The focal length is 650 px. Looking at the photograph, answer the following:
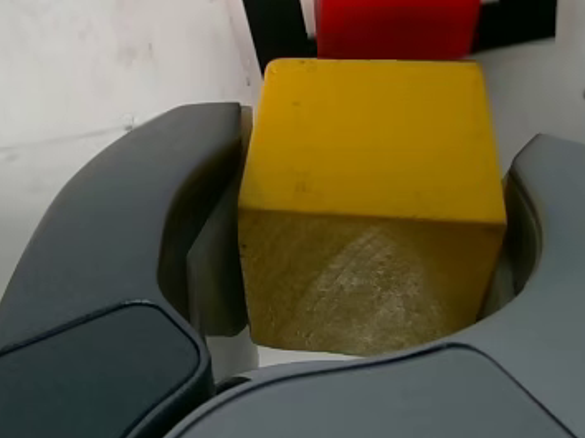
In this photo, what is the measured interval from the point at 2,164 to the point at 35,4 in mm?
72

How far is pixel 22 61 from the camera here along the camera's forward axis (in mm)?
215

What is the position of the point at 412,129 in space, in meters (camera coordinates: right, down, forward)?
(0.019, -0.014, 0.105)

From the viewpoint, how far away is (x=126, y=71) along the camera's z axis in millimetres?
220

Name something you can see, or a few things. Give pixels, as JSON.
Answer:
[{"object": "yellow cube", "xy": [374, 194]}]

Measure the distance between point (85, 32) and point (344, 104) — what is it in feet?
0.440

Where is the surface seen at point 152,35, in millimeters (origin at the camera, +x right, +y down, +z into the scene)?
(-47, -62, 211)

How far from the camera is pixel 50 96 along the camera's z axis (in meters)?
0.225

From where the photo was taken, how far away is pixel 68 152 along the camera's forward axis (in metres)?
0.242

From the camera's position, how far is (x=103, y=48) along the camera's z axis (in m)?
0.213

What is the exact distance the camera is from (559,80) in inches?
8.87

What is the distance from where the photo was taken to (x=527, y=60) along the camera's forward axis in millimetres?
220

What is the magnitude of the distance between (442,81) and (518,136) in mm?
139

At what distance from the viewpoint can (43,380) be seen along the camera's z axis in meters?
0.068
